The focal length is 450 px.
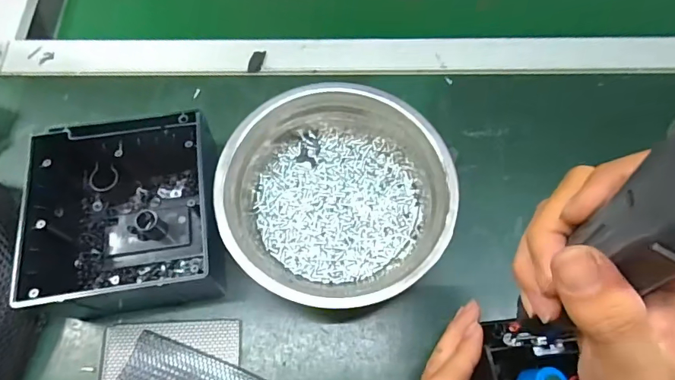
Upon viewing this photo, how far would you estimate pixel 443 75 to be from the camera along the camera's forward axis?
0.434m

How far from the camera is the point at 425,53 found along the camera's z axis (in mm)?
445

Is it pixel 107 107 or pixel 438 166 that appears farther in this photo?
pixel 107 107

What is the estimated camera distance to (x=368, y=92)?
0.355 metres

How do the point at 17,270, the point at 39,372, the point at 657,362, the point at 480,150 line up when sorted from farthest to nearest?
the point at 480,150 → the point at 39,372 → the point at 17,270 → the point at 657,362

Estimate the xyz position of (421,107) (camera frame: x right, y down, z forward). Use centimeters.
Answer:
(8.0, -7.8, 42.8)

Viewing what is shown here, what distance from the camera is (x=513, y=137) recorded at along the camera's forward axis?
1.355 feet

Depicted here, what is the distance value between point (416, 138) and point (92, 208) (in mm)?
268

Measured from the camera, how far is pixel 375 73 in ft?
1.453

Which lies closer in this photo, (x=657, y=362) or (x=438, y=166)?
(x=657, y=362)

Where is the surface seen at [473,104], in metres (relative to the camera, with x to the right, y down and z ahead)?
(0.127, -0.080, 0.423)

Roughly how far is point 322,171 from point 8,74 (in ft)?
1.047

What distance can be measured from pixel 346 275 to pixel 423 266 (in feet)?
0.207

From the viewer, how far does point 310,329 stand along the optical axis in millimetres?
343

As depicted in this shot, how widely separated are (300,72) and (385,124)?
11.8 cm

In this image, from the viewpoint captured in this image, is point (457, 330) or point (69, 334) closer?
point (457, 330)

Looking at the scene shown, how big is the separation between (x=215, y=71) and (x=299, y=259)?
0.211 m

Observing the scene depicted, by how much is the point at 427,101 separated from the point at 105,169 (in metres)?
0.287

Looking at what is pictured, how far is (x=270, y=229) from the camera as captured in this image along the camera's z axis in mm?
352

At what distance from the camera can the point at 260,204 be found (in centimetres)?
36.1

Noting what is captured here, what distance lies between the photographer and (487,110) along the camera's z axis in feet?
1.379

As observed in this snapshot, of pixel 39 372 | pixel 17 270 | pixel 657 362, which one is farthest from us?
pixel 39 372

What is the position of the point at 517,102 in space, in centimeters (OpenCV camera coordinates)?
(16.5, -8.0, 41.4)
